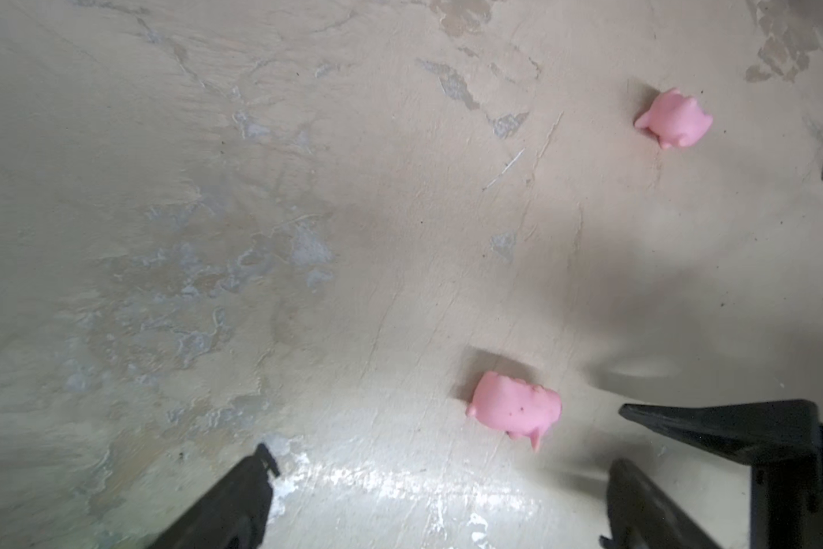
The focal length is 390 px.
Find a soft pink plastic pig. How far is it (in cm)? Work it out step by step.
Position in the image: (516, 406)
Edges: (477, 386), (551, 424)
Size in pixels = √((551 − 477)² + (424 − 386)²) = 83 px
True size ≈ 4.1 cm
Depth = focal length × true size / size in pixels = 390 × 4.1 / 83 = 19.3 cm
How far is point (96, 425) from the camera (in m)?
0.162
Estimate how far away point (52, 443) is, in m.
0.157
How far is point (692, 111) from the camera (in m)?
0.240
